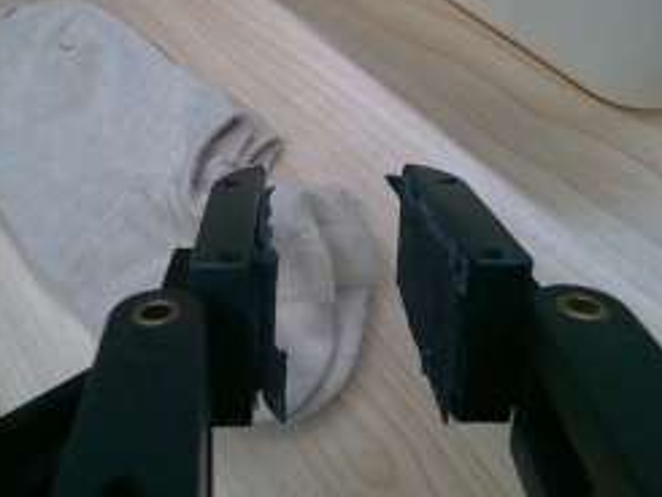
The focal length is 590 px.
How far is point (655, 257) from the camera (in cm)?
16.4
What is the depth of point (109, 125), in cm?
21.8
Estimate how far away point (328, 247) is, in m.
0.18
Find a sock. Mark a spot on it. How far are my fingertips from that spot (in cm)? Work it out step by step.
Where the fingertips would meet: pixel (331, 206), depth ≈ 11.2 cm
Sock: pixel (120, 174), depth ≈ 20.8 cm
Forward = object depth − fingertip depth = 20.8 − 11.2 = 9.6 cm
Right of the fingertips ≈ -6.7 cm
Down from the fingertips ≈ -0.6 cm
Straight-line distance = √(forward² + right² + down²) = √(9.6² + (-6.7)² + (-0.6)²) = 11.7 cm
